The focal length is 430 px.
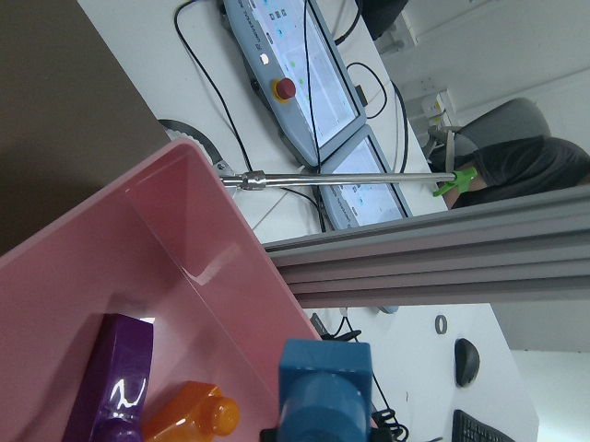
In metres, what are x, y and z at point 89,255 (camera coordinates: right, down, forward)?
(-0.153, 0.024, 0.319)

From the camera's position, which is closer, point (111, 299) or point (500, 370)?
point (111, 299)

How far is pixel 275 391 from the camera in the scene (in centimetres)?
42.5

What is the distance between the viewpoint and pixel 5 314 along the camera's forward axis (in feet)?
0.901

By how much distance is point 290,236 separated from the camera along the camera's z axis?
65.2 centimetres

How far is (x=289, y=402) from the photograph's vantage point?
0.143 meters

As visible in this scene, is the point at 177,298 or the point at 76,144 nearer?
the point at 76,144

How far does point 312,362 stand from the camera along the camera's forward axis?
0.152m

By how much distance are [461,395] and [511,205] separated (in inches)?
35.42

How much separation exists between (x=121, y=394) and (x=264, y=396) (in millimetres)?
173

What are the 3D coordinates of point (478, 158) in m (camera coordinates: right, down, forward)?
(0.609, -0.215, 1.424)

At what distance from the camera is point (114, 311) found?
0.328 meters

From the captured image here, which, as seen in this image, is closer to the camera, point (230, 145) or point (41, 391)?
point (41, 391)

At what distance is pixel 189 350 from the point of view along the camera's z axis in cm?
37.0

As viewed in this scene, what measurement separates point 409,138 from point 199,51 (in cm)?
60.9

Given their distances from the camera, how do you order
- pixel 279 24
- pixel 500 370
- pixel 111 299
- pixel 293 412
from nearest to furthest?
pixel 293 412, pixel 111 299, pixel 279 24, pixel 500 370

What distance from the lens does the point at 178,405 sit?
0.337 m

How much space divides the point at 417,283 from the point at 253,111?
1.368 feet

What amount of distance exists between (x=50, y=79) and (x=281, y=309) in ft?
0.818

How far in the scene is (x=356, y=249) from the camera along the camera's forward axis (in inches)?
12.62

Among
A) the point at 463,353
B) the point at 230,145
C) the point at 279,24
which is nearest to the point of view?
the point at 230,145

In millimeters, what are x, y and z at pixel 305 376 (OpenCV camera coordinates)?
(4, 53, 149)

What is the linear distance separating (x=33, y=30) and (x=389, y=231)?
304mm
